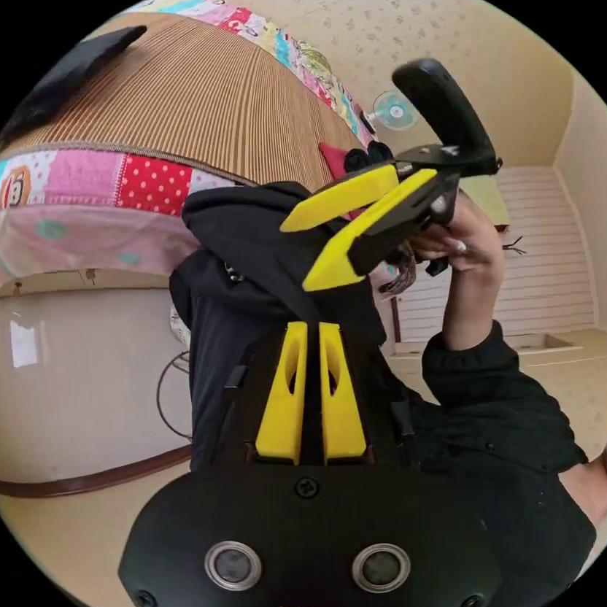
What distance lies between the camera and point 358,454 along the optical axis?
0.178 feet

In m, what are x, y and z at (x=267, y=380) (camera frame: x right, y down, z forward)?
(-0.016, 0.032, 0.082)

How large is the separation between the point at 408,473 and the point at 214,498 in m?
0.056

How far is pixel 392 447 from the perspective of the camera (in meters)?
0.054

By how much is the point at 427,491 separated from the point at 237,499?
0.054 m

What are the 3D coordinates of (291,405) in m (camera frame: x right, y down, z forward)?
(-0.005, 0.039, 0.072)

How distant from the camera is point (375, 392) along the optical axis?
75 mm

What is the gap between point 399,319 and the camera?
125.20 inches

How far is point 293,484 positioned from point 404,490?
31 mm

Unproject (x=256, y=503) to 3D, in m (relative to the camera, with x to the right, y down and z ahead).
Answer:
(-0.014, 0.052, 0.037)

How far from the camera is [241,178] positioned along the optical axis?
355 mm

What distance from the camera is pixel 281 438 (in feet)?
0.198

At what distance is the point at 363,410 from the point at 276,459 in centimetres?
3.7

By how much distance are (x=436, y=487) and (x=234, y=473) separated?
0.196 ft

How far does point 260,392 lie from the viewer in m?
0.077

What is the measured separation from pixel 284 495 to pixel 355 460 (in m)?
0.027

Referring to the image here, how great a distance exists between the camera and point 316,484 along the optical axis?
4.2cm

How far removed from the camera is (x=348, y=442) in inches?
2.28
